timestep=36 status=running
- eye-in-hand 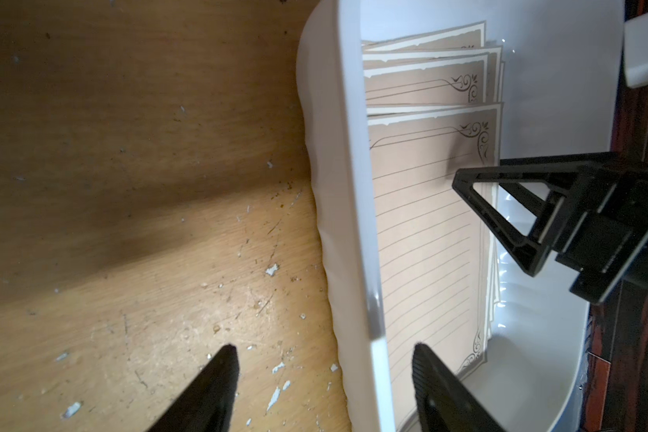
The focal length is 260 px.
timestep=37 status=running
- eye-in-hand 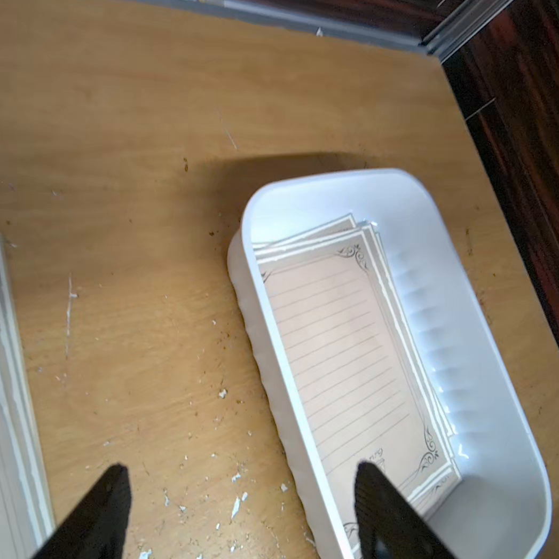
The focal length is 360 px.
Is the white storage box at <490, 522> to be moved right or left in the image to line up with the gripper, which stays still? left
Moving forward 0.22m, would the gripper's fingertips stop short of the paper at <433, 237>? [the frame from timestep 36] no
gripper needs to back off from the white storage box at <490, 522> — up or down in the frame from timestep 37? up
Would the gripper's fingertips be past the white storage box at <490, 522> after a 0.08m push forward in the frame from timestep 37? no
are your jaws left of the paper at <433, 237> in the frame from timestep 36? yes
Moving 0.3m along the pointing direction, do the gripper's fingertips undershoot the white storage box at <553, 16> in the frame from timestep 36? no
